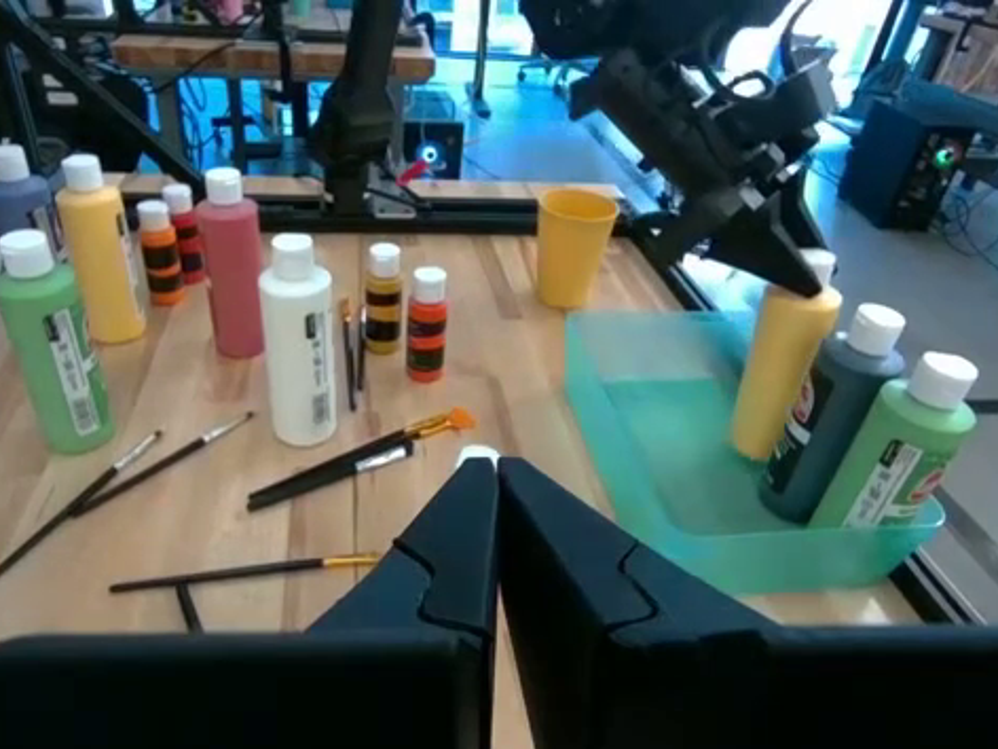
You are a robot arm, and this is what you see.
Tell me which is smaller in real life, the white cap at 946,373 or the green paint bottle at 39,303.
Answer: white cap
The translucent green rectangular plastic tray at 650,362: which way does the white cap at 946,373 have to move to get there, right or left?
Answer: left
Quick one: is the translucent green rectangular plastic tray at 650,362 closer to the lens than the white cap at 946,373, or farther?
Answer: farther
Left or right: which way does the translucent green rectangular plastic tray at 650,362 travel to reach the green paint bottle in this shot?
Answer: left
